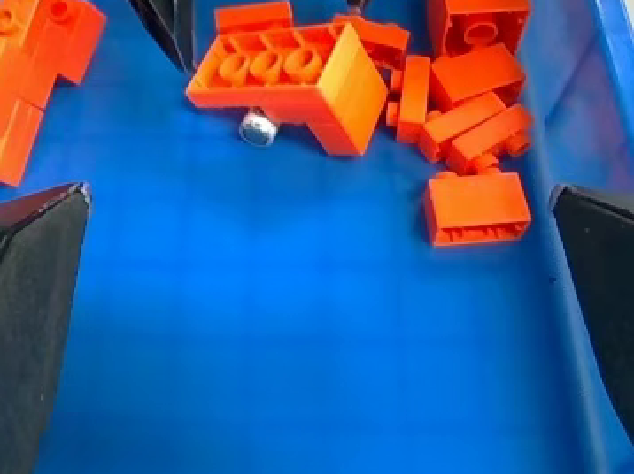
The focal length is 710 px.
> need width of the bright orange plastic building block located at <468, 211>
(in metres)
0.022 m
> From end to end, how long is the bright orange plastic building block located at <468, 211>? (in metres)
0.031 m
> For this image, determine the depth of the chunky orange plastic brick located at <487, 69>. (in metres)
0.241 m
